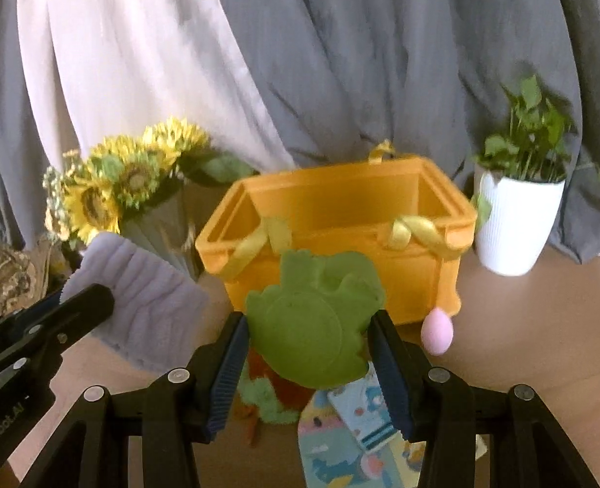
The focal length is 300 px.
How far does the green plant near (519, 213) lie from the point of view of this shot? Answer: The depth at the green plant near (519, 213) is 30.1cm.
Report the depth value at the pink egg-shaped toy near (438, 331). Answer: In camera coordinates, the pink egg-shaped toy near (438, 331) has a depth of 29.0cm.
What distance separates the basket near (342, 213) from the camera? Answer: The depth at the basket near (342, 213) is 45.2cm.
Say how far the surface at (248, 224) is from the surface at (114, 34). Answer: The surface at (248, 224) and the surface at (114, 34) sit about 42.1cm from each other.
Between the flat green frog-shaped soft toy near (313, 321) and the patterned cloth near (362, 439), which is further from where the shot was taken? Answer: Between the flat green frog-shaped soft toy near (313, 321) and the patterned cloth near (362, 439), the one that lies farther from the camera is the patterned cloth.
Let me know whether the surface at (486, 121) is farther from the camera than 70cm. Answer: no
